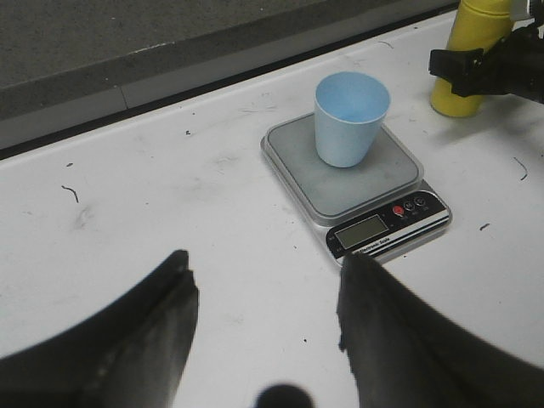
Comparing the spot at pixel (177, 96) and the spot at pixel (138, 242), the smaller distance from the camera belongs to the spot at pixel (138, 242).
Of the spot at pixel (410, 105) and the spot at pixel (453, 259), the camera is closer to the spot at pixel (453, 259).
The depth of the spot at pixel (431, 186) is 19.6 inches.
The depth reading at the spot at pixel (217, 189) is 19.3 inches.
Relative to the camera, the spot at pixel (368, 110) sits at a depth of 17.0 inches.
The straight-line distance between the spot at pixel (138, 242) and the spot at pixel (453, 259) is 13.1 inches.
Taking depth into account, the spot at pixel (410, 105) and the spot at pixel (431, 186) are 5.5 inches apart.
